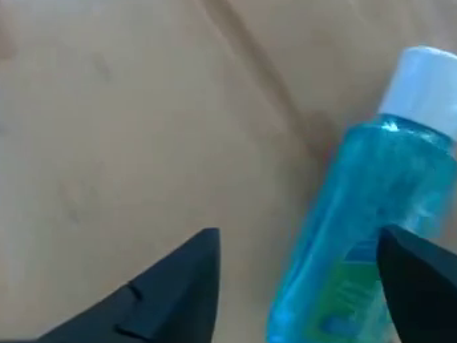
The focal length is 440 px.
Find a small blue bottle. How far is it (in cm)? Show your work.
Position in the image: (395, 172)
Edges: (324, 186), (433, 234)
Size in pixels = √((433 - 324)² + (234 - 186)²) = 119 px
Real size ≈ 3.2 cm
Distance = focal length × real size / size in pixels = 440 × 3.2 / 119 = 11.8 cm
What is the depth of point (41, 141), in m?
0.14
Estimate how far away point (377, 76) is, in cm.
13.5
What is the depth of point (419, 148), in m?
0.11
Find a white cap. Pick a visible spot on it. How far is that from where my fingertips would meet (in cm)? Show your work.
Where the fingertips would meet: pixel (309, 250), depth ≈ 10.9 cm
White cap: pixel (431, 95), depth ≈ 11.3 cm
Forward = object depth - fingertip depth = 11.3 - 10.9 = 0.4 cm
Right of the fingertips ≈ 3.2 cm
Down from the fingertips ≈ -4.0 cm
Straight-line distance = √(forward² + right² + down²) = √(0.4² + 3.2² + (-4.0)²) = 5.1 cm
